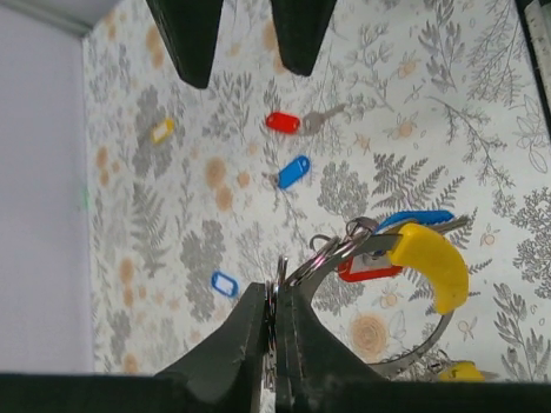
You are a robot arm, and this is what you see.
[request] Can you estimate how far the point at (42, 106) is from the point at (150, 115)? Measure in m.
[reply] 0.259
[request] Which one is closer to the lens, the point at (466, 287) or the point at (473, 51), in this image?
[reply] point at (466, 287)
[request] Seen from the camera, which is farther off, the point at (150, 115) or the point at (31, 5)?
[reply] point at (31, 5)
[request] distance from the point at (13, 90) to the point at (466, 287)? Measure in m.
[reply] 0.847
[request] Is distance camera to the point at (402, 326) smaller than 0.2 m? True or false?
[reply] False.
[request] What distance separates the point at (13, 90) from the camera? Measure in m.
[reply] 0.799
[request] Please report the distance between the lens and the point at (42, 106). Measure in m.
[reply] 0.831
